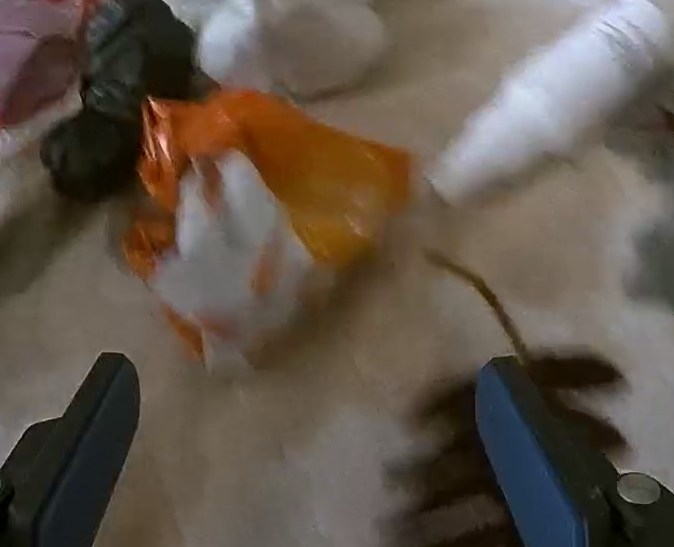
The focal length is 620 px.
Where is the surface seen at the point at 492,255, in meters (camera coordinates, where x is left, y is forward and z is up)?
(-0.044, 0.171, 0.005)

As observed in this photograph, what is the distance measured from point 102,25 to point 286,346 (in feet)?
0.461

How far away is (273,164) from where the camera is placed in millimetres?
147

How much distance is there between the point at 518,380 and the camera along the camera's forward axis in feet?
0.358

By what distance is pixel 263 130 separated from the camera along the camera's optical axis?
146mm

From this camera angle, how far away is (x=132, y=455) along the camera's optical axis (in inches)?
6.29

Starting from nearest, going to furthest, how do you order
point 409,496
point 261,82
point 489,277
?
1. point 409,496
2. point 489,277
3. point 261,82

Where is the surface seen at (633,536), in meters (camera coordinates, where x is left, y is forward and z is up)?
(-0.039, 0.070, -0.036)

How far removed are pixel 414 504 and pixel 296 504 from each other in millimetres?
29

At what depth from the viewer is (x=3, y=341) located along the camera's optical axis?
0.624 feet

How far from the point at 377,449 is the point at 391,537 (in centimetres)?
2.3

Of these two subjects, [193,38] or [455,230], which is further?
[193,38]

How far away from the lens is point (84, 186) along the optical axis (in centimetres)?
20.2

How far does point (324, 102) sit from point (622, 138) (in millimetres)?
105

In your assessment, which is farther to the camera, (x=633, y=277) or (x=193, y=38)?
(x=193, y=38)

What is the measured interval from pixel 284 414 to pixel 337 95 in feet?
0.379

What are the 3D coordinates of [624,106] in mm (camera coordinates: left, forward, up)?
(-97, 184, 53)

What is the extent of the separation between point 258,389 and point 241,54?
108 millimetres

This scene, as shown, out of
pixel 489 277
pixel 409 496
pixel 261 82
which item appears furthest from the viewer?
pixel 261 82

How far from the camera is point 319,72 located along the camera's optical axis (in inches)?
7.85

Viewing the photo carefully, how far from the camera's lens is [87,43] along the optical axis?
0.209m

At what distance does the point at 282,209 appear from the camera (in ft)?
0.477

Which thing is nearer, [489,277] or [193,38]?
[489,277]
